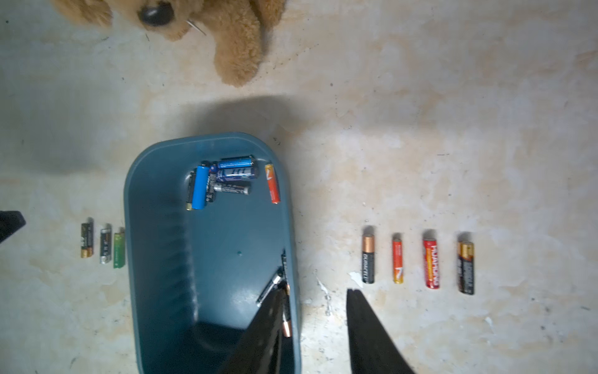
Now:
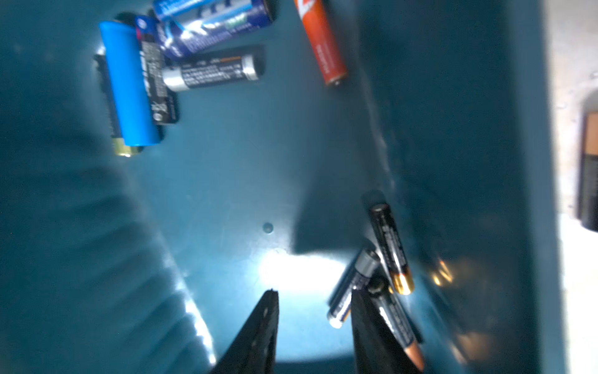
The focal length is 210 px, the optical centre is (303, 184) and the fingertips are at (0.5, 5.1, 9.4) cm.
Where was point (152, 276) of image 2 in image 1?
[181, 265]
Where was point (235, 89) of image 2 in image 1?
[239, 196]
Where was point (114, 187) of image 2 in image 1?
[179, 221]
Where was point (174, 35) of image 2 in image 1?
[222, 175]
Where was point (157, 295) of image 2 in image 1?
[181, 275]
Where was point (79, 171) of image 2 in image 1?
[169, 213]
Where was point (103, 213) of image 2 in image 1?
[173, 232]
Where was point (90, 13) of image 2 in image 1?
[194, 160]
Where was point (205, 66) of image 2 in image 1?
[230, 187]
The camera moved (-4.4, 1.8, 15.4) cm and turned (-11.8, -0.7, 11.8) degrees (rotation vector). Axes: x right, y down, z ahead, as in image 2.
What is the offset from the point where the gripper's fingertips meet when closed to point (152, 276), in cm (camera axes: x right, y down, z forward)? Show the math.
Match in image 1: (181, 265)
Lens distortion: small
Corrected for the turn = (181, 265) rotated by (11.8, 0.7, -11.8) degrees = (206, 239)
Parallax in x = 206 - 152 = 54 px
Pixels from centre = 206 - 303 = -97 px
Depth = (focal length * move right - pixels from centre * move ahead) / parallax = (210 * (-4.4) - (-97) * 15.4) / 54 = (-924 - (-1493.8)) / 54 = 569.8 / 54 = 10.6 cm
Right of the camera: about -7.7 cm
Down from the camera: about 4.3 cm
From the fingertips = (right, down, depth) - fingertips = (-7.7, 4.3, 10.6) - (0.5, 5.1, 9.4) = (-8.2, -0.8, 1.2) cm
Between the fingers? no
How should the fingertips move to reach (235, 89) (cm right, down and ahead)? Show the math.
Match in image 1: (239, 196)
Lens distortion: small, but non-square pixels can throw off triangulation
Depth: about 9.8 cm
Right of the camera: about -3.2 cm
Down from the camera: about -4.1 cm
From the fingertips = (right, down, depth) - fingertips = (-3.2, -4.1, 9.8) - (0.5, 5.1, 9.4) = (-3.7, -9.2, 0.4) cm
Between the fingers? no
